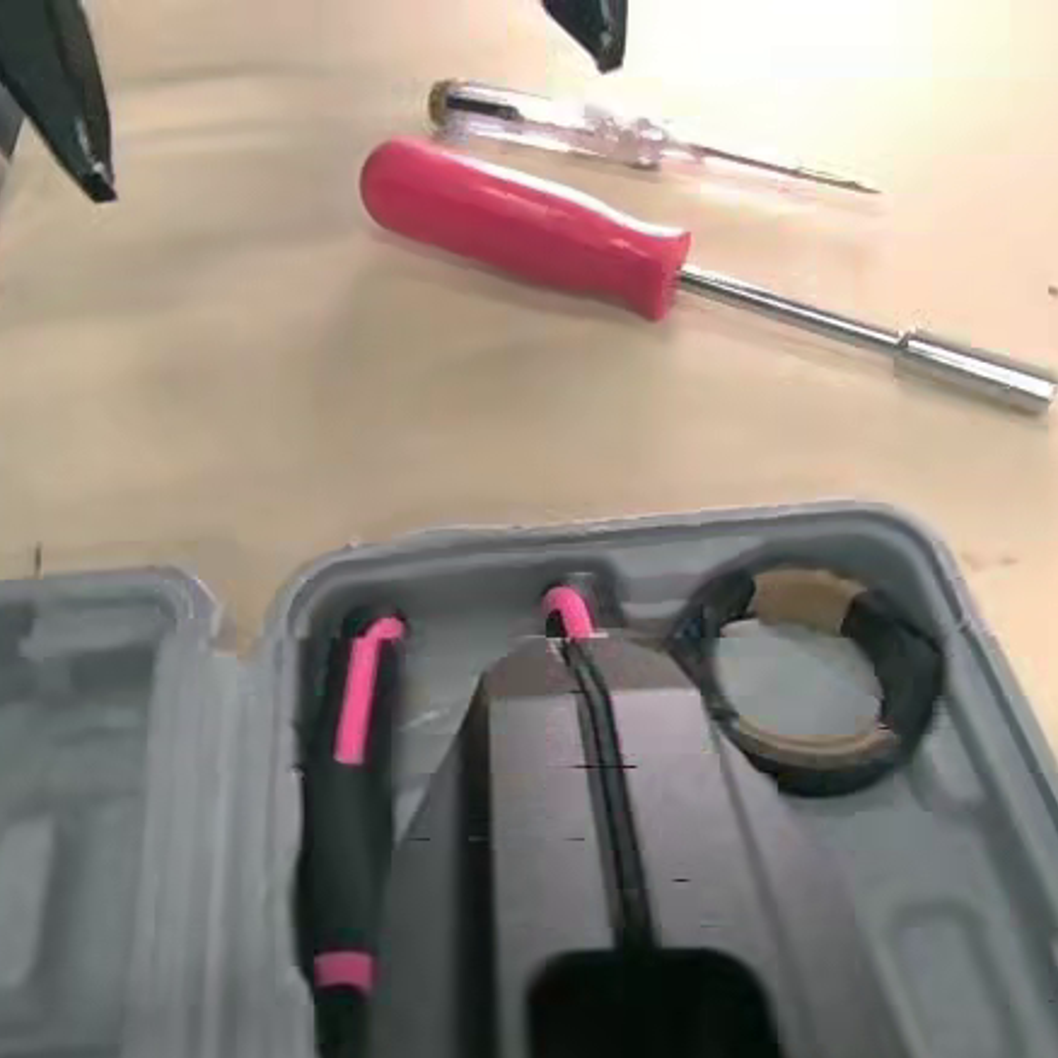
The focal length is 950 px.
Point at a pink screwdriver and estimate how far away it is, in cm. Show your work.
Pixel: (542, 230)
Edges: (364, 172), (1051, 401)
Span in the image = √((1051 − 364)² + (401 − 172)²) = 724 px
Physical span ≈ 17.3 cm
Distance = focal length × physical span ÷ span in the image = 950 × 17.3 ÷ 724 = 22.7 cm
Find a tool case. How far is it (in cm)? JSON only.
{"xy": [51, 972], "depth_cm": 14.4}
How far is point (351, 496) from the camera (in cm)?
20.9
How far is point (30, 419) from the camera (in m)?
0.229
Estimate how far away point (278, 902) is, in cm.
13.6
